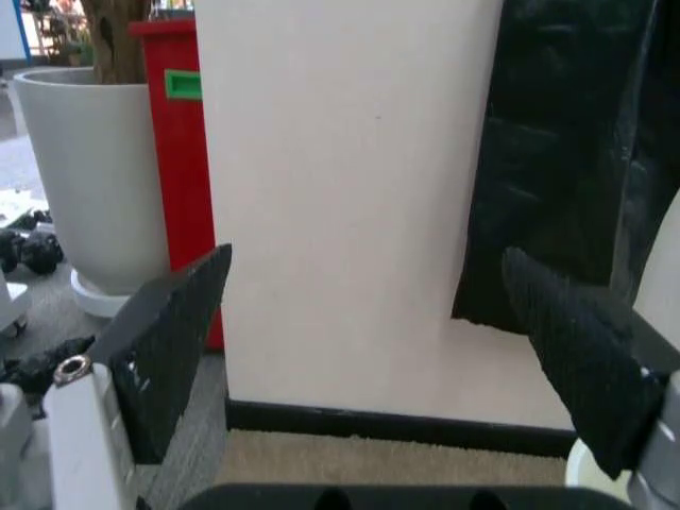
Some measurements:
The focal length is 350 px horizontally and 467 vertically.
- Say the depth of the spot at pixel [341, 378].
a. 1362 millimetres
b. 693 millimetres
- b
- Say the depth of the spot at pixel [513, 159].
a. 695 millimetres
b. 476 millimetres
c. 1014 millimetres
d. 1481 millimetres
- b
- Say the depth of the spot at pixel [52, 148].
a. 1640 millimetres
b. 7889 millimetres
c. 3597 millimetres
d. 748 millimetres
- d
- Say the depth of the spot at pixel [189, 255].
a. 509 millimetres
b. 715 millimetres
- b
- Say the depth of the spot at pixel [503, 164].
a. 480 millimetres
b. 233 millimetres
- a
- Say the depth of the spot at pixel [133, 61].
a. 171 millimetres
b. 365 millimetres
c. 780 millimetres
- c
